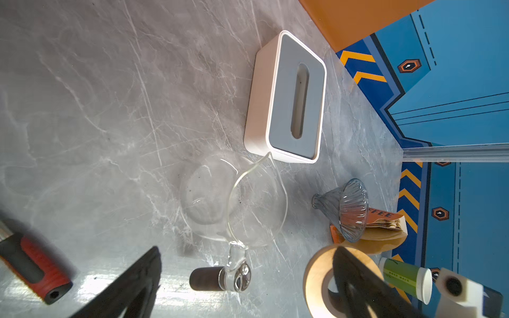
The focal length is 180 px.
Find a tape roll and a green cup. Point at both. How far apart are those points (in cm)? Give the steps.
Tape roll: pixel (319, 274), depth ≈ 22.2 cm
Green cup: pixel (411, 277), depth ≈ 51.3 cm
Gap in the image plane ≈ 42.5 cm
Depth gap = 51.3 − 22.2 = 29.1 cm
Distance = √(gap in the image plane² + depth gap²) = √(42.5² + 29.1²) = 51.5 cm
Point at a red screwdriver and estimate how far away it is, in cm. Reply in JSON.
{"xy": [41, 268], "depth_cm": 15.7}
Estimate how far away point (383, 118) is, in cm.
65.9
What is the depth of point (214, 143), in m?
0.269
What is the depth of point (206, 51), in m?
0.265
